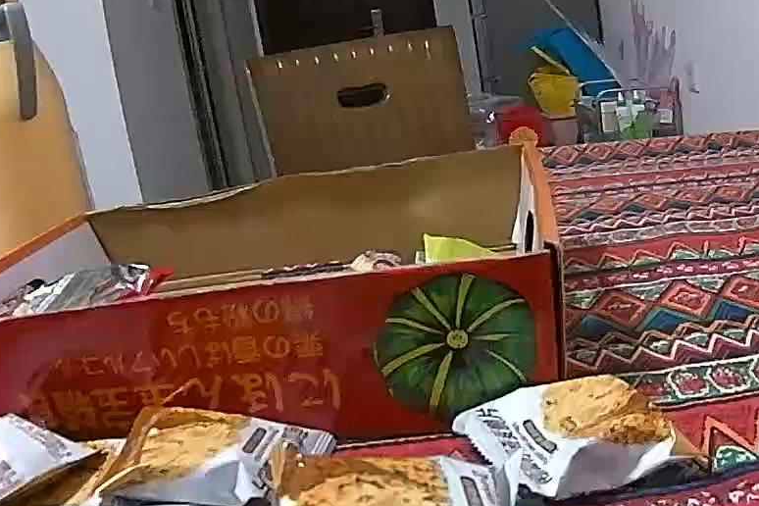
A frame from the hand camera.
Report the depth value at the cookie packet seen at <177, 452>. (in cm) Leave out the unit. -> 24.2
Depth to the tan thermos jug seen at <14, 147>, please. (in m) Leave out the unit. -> 0.665
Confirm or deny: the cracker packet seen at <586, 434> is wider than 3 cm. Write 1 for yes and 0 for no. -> 1
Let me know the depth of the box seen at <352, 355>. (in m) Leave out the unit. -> 0.270
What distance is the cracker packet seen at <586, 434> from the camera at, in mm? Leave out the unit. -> 229
